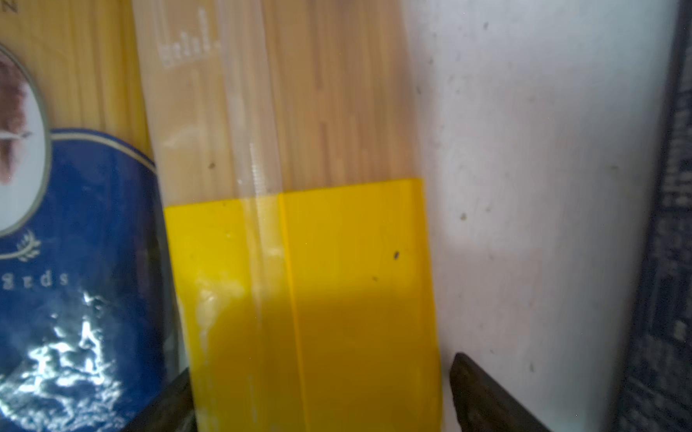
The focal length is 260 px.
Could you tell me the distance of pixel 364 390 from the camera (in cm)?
7.0

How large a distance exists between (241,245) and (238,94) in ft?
0.119

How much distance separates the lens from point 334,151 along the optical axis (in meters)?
0.072

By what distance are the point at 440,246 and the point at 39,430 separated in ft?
0.482

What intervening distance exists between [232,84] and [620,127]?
0.124m

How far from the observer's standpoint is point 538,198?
0.317 ft

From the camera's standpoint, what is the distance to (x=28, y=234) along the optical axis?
0.075 metres

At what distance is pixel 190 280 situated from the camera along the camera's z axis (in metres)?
0.066

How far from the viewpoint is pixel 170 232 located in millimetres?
66

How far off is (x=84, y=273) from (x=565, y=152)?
0.541 ft

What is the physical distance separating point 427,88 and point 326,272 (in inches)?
2.77

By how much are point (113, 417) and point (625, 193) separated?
18.9 centimetres

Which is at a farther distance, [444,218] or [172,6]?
[444,218]

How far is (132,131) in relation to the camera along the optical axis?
0.274 feet

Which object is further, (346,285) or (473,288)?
(473,288)

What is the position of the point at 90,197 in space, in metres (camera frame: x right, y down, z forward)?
(-0.083, -0.006, 0.079)

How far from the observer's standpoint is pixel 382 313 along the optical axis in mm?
71

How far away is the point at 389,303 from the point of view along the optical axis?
71 mm

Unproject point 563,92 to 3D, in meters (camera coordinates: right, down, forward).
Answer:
(0.073, -0.039, 0.094)

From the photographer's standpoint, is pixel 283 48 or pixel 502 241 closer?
pixel 283 48

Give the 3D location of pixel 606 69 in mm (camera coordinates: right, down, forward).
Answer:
(86, -45, 94)
